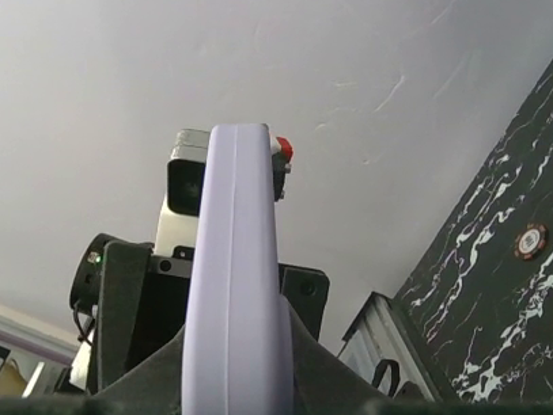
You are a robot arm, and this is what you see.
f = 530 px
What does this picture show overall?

A tall, smooth, pale purple object stands in front of dark robotic equipment, with a plain pale surface behind and a dark, white-veined surface holding a small chip-like disc at the right.

what depth is the surface at (x=493, y=110) at
Roughly is fine.

Depth: 29 inches.

Can you estimate how far the spot at (x=237, y=300) is from the surface at (x=0, y=98)? Roughly is fine.

Roughly 30 inches.

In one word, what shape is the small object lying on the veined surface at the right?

Round

Quick one: how much further out is the surface at (x=29, y=281) than the spot at (x=237, y=300)? Roughly is fine.

29 inches behind.

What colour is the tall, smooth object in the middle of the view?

It is a pale lavender colour.

